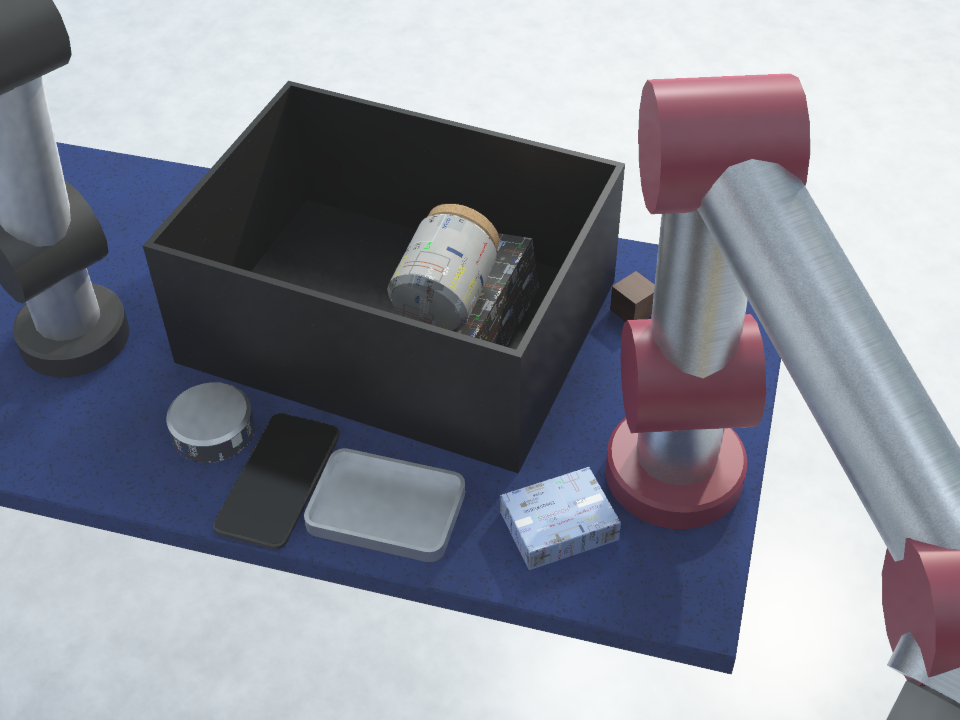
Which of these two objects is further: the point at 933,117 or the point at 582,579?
the point at 933,117

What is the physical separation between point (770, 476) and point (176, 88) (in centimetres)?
163.3

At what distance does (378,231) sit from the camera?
152.2 cm

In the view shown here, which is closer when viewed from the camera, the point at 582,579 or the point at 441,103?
the point at 582,579

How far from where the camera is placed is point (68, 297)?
1322mm

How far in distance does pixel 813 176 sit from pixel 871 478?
1.892 metres

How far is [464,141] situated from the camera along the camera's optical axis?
1396mm

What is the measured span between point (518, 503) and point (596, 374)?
21.2 cm

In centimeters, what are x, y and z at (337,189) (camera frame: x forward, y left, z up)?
(152.8, 17.0, 20.4)

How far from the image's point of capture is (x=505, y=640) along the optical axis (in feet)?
6.374

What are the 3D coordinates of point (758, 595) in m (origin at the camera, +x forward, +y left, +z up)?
(1.992, -0.434, -0.367)

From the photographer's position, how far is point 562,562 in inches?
47.40

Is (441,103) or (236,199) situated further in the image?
(441,103)

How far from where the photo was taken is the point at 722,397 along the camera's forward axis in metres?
1.116

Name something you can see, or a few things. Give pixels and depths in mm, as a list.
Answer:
- box (559, 518): 1203 mm
- jar (445, 267): 1244 mm

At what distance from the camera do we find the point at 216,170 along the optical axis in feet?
4.390

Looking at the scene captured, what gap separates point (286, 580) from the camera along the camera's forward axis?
202.0 cm

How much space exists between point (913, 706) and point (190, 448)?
0.721 meters
